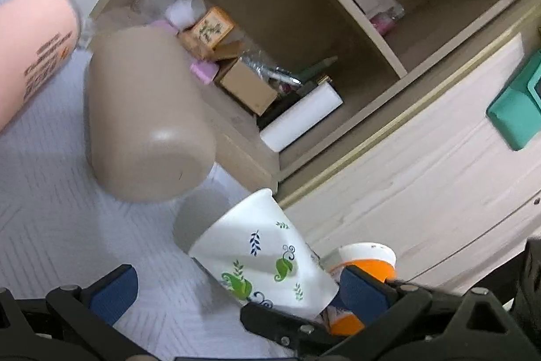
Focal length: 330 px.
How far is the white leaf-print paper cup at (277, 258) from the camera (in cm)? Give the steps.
Physical size ≈ 5.4 cm
Opposite edges: (230, 292), (304, 240)
Apparent size = sqrt((304 - 230)^2 + (292 - 240)^2) = 90 px
Depth = focal length * physical size / apparent size = 330 * 5.4 / 90 = 19.8 cm
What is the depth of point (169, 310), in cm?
18.0
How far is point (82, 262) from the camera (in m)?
0.156
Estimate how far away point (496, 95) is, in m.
0.422
